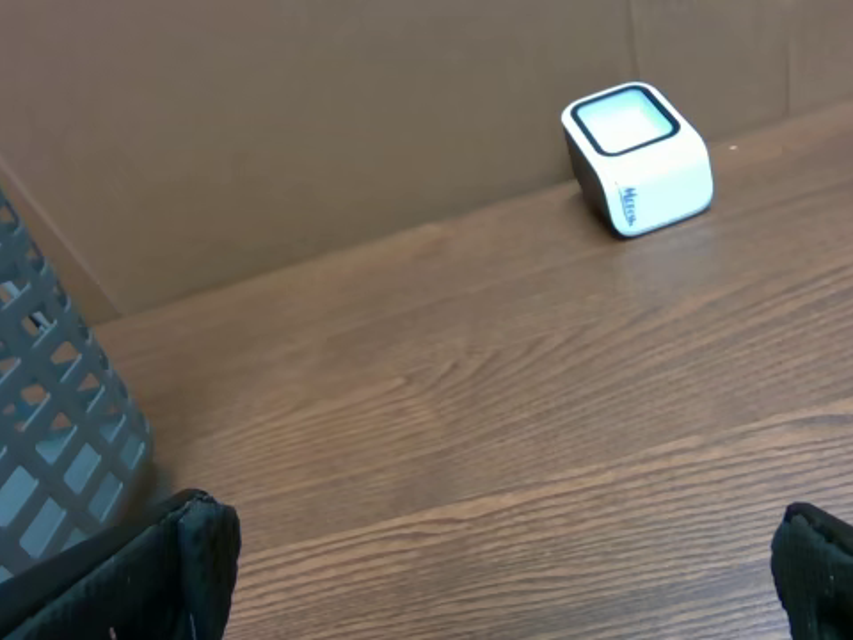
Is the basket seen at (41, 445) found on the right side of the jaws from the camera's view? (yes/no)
no
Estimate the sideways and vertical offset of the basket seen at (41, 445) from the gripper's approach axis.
left by 8.8 in, down by 4.1 in
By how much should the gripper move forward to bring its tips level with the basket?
approximately 6.0 in
